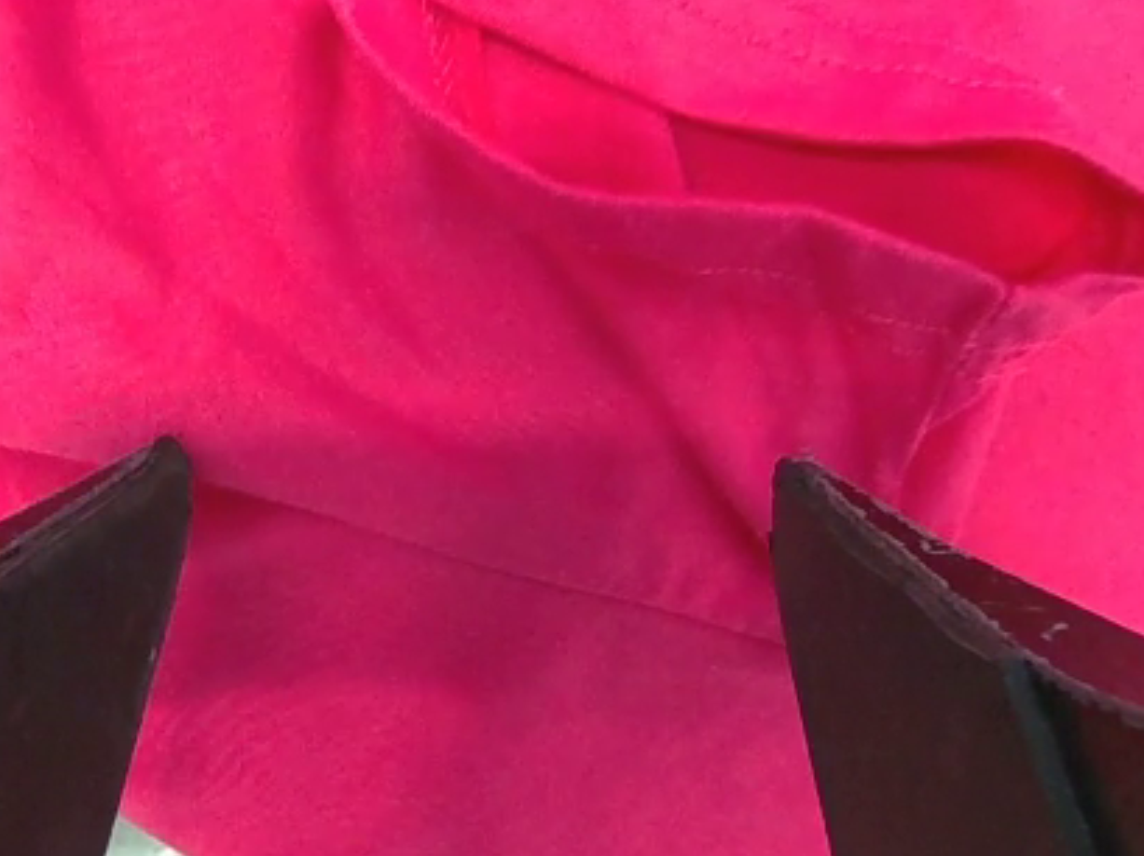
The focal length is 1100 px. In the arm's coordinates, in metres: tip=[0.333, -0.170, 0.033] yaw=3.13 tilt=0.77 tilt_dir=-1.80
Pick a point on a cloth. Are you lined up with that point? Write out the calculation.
Cloth: pixel (513, 110)
Where the gripper would land, going straight down: (457, 450)
Gap right in the image ≈ 0.008 m
Gap up in the image ≈ 0.051 m
Image right, in the arm's axes = (cos(yaw), sin(yaw)) = (cos(3.13), sin(3.13)) = (-1.000, 0.012)
Image up, in the arm's axes = (-sin(yaw), cos(yaw)) = (-0.012, -1.000)
Move = gap right · image right + gap up · image up = 0.008 · (-1.000, 0.012) + 0.051 · (-0.012, -1.000) = (-0.009, -0.051) m
Goal = tip + move = (0.333, -0.170) + (-0.009, -0.051) = (0.324, -0.221) m
Length of the move = √((-0.009)² + (-0.051)²) = 0.052 m
Lined up (within 0.02 m)? 0.052 ≥ 0.02, so no
